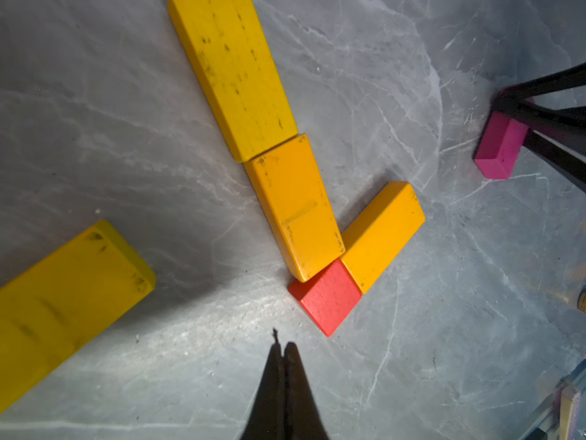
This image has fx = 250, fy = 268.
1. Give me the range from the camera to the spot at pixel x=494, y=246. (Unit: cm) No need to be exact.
23 cm
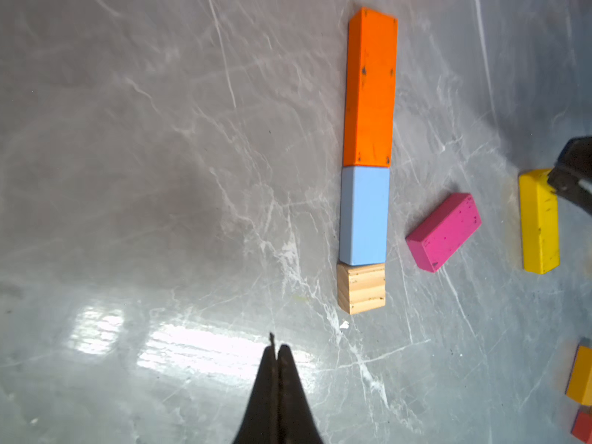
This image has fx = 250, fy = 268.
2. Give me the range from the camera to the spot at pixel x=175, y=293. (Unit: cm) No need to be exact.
14 cm
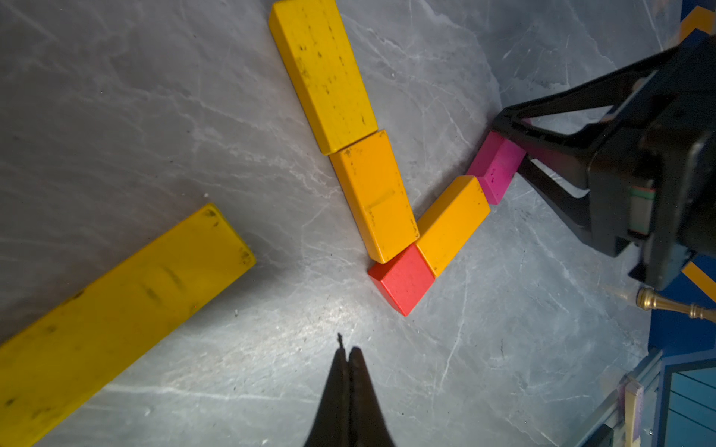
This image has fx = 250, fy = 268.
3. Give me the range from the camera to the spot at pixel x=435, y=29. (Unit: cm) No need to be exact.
15 cm
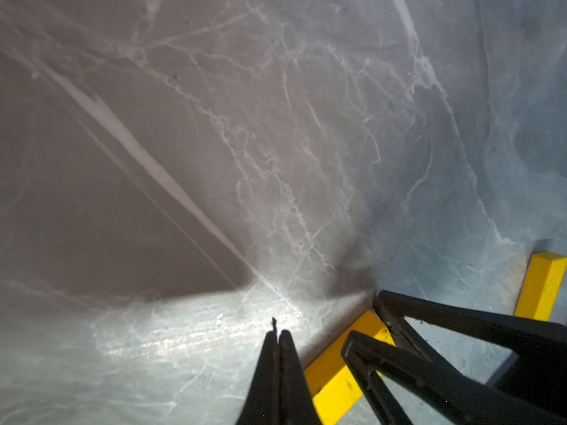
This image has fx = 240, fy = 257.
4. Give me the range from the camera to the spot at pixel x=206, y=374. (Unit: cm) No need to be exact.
11 cm
